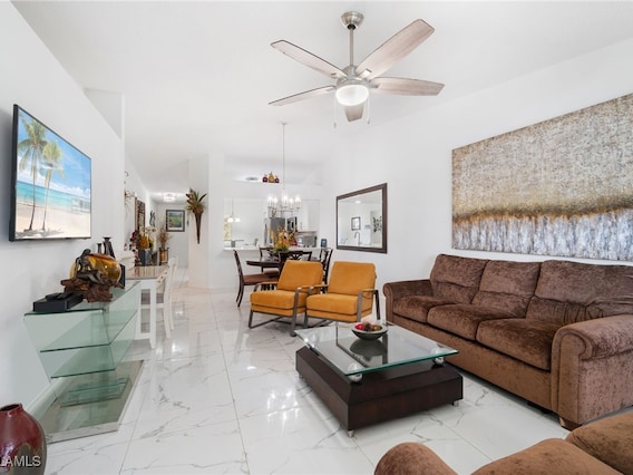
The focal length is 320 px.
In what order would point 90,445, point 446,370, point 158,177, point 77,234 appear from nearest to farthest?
point 90,445
point 446,370
point 77,234
point 158,177

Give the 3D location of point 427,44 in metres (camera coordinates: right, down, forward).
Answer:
(1.00, -1.75, 2.89)

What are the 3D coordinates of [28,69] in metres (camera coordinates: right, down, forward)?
(-1.88, -1.10, 2.13)

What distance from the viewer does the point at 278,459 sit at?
1.76 meters

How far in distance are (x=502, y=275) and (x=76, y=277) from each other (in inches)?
143

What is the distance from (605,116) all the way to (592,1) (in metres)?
0.90

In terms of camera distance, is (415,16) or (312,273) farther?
(312,273)

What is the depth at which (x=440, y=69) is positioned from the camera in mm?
3366

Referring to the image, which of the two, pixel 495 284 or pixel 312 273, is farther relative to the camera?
pixel 312 273

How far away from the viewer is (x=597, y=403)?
77.9 inches

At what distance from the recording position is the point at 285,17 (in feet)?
8.40

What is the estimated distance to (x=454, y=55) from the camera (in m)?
3.07

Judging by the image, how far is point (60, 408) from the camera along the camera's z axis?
2.26m

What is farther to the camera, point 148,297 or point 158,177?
point 158,177

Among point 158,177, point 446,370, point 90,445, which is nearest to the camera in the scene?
point 90,445

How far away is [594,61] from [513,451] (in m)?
3.22

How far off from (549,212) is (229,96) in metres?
3.83

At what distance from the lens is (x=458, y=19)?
2539mm

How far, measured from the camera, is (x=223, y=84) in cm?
374

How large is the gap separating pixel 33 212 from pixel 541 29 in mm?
3968

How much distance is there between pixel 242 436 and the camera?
6.45 ft

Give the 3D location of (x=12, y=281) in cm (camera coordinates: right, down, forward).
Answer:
(-184, 27, 198)

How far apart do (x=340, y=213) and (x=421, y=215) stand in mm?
2505
